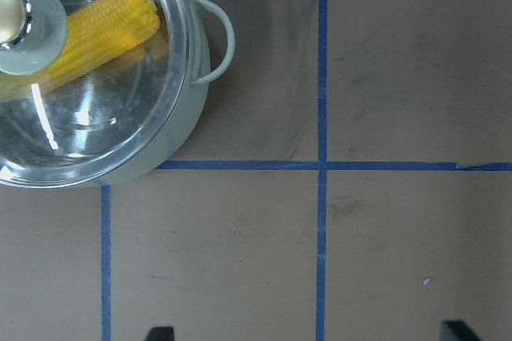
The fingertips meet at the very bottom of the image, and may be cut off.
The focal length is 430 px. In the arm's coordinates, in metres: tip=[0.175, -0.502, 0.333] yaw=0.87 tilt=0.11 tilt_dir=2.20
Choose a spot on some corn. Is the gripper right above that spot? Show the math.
Corn: pixel (120, 21)
Spot straight below the gripper: (276, 228)
Offset right in the image: about -0.138 m
Offset up in the image: about 0.199 m
Image right, in the arm's axes = (cos(yaw), sin(yaw)) = (cos(0.87), sin(0.87)) = (0.645, 0.764)
Image up, in the arm's axes = (-sin(yaw), cos(yaw)) = (-0.764, 0.645)
Move = offset right * image right + offset up * image up = -0.138 * (0.645, 0.764) + 0.199 * (-0.764, 0.645) = (-0.241, 0.023) m
Target = tip + move = (0.175, -0.502) + (-0.241, 0.023) = (-0.066, -0.479) m
Length of the move = sqrt((-0.241)^2 + 0.023^2) = 0.242 m
Lined up (within 0.02 m)? 0.242 >= 0.02, so no
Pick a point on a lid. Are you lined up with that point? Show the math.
Lid: pixel (45, 131)
Spot straight below the gripper: (276, 228)
Offset right in the image: about -0.204 m
Offset up in the image: about 0.101 m
Image right, in the arm's axes = (cos(yaw), sin(yaw)) = (cos(0.87), sin(0.87)) = (0.645, 0.764)
Image up, in the arm's axes = (-sin(yaw), cos(yaw)) = (-0.764, 0.645)
Move = offset right * image right + offset up * image up = -0.204 * (0.645, 0.764) + 0.101 * (-0.764, 0.645) = (-0.209, -0.091) m
Target = tip + move = (0.175, -0.502) + (-0.209, -0.091) = (-0.034, -0.593) m
Length of the move = sqrt((-0.209)^2 + (-0.091)^2) = 0.228 m
Lined up (within 0.02 m)? 0.228 >= 0.02, so no
